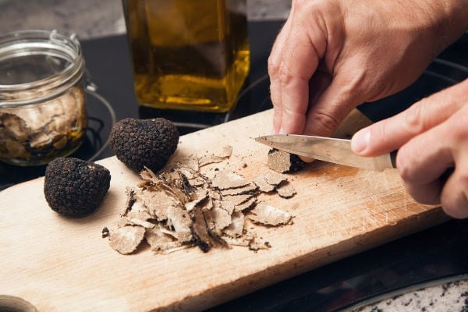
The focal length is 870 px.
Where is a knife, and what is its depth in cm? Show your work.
Position in the image: (327, 150)
Edges: (257, 137), (394, 164)
Span in pixels = √((394 - 257)² + (164 - 137)²) = 140 px
Physical span ≈ 8.7 cm
Distance = focal length × physical span / span in pixels = 870 × 8.7 / 140 = 54.1 cm
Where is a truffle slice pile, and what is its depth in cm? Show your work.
Position in the image: (196, 209)
Edges: (104, 228), (293, 193)
Span in pixels = √((293 - 104)² + (228 - 193)²) = 192 px
Physical span ≈ 11.6 cm
Distance = focal length × physical span / span in pixels = 870 × 11.6 / 192 = 52.6 cm
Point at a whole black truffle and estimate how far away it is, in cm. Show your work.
Position in the image: (144, 142)
Edges: (109, 142), (178, 143)
Span in pixels = √((178 - 109)² + (143 - 142)²) = 69 px
Physical span ≈ 4.4 cm
Distance = focal length × physical span / span in pixels = 870 × 4.4 / 69 = 55.5 cm
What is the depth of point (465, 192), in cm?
47.0
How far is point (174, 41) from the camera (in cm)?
60.5
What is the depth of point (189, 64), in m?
0.610
